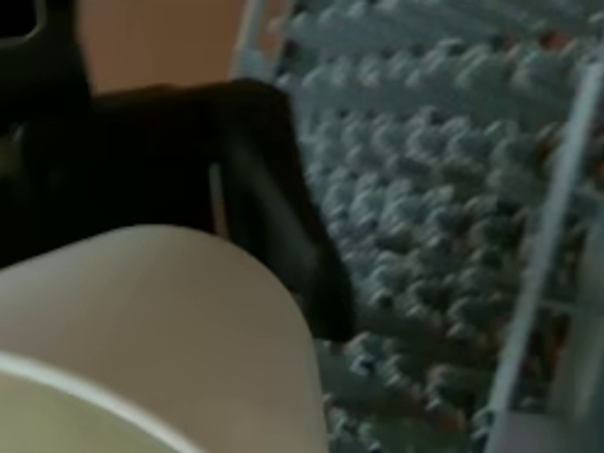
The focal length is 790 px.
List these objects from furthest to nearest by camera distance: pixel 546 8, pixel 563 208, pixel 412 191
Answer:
pixel 412 191 > pixel 546 8 > pixel 563 208

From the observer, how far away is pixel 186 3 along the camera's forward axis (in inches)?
34.80

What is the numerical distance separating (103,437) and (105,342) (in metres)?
0.063

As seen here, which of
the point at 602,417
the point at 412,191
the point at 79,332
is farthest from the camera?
the point at 412,191

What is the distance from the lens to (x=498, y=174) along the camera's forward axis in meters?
0.518

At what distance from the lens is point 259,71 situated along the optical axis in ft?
2.550

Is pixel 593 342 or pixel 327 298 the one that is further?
pixel 593 342

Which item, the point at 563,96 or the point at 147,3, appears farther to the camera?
the point at 147,3

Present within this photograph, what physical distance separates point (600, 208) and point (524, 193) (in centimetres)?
13.4

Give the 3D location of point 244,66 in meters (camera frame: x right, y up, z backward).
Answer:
(-0.053, 0.152, -0.775)

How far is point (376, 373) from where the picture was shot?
1.890ft

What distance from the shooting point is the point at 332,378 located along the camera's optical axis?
0.611 meters

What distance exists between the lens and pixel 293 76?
78.5cm

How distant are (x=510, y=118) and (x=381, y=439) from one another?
0.235 metres

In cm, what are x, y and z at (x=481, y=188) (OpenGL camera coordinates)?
(12.1, 2.5, -53.2)

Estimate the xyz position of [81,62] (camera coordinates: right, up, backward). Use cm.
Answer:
(-5.5, 4.1, -20.3)

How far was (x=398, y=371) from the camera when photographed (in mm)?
556

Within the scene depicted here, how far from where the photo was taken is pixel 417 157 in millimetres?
598

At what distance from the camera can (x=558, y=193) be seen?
13.59 inches

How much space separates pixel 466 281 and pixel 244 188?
35.4 centimetres

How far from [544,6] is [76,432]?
0.459 metres

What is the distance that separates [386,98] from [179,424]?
23.86 inches
